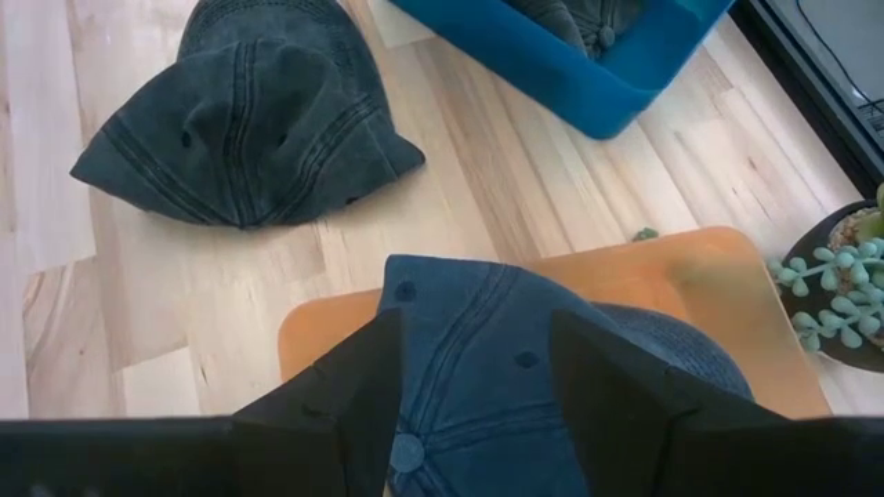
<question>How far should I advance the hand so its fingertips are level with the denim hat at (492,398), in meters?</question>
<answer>0.067 m.</answer>
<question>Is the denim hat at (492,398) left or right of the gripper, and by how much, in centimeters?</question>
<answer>Right: 1.2 cm.</answer>
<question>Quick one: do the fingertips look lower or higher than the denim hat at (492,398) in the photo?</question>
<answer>Higher.</answer>
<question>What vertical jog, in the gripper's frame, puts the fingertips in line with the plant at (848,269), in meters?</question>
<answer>Down: 0.034 m.</answer>
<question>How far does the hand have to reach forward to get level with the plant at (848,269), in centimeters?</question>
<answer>11.8 cm.</answer>
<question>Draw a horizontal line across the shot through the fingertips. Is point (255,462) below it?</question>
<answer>Yes.</answer>
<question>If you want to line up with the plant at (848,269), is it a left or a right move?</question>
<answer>Right.</answer>
